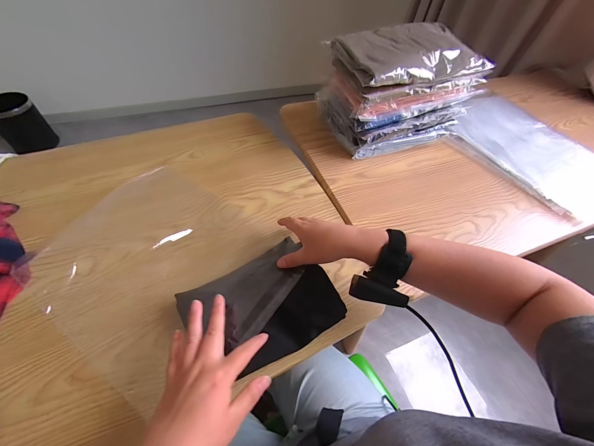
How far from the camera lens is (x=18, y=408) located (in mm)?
304

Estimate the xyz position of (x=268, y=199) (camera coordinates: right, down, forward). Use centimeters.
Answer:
(-5.6, -4.8, 52.2)

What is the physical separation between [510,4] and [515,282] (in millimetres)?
1347

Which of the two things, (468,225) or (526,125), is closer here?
(468,225)

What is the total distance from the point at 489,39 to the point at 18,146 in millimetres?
2569

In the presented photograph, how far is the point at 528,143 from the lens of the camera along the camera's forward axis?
699 millimetres

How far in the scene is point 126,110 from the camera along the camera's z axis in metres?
1.91

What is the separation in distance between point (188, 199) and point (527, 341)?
535 mm

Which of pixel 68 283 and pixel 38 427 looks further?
pixel 68 283

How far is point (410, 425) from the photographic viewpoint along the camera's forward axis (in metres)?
0.22

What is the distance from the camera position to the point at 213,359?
0.876 feet

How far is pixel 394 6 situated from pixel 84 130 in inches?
81.60

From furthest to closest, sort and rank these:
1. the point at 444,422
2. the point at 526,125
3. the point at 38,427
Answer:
the point at 526,125 > the point at 38,427 > the point at 444,422

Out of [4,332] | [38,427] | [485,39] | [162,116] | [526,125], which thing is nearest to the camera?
[38,427]

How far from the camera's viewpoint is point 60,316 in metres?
0.36

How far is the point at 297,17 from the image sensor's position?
1430 mm

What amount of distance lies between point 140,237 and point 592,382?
555 millimetres

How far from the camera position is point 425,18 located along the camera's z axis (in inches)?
53.30

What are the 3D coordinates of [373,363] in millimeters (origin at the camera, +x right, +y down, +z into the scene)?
(305, 563, 1050)

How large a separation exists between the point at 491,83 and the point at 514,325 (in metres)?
1.35

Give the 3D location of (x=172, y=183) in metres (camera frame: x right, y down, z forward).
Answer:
(-0.252, -0.080, 0.532)

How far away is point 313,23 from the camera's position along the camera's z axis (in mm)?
1456

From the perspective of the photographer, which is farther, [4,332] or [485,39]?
[485,39]
